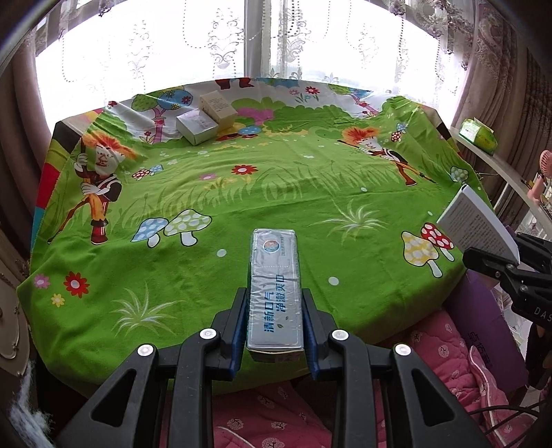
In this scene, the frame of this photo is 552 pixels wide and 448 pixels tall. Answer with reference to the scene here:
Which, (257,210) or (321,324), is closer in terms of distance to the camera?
(321,324)

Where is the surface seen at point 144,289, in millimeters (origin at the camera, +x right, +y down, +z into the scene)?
(-124, 50, 176)

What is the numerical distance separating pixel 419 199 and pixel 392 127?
0.921ft

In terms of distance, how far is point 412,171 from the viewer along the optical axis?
1.229 feet

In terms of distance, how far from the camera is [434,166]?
0.360m

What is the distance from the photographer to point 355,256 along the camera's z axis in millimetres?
214

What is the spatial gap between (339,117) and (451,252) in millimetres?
465

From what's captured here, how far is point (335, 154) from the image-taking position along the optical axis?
39.2 centimetres

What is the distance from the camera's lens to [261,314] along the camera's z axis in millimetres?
91

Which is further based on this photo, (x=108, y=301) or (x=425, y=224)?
(x=425, y=224)

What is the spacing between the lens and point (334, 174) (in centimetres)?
32.7

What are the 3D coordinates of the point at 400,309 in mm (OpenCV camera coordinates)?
(127, 71, 176)

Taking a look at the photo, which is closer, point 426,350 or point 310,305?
point 310,305

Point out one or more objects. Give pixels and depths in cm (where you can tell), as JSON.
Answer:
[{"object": "green tissue pack", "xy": [478, 134]}, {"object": "small white box", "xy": [197, 126], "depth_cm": 40.0}, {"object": "green cartoon cloth", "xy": [276, 179], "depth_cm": 31.0}, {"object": "beige box", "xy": [219, 109], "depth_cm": 41.4}]

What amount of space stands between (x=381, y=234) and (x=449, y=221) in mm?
105

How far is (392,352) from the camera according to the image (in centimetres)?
6.4

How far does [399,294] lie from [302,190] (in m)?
0.186

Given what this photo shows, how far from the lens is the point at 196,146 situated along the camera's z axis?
16.22 inches
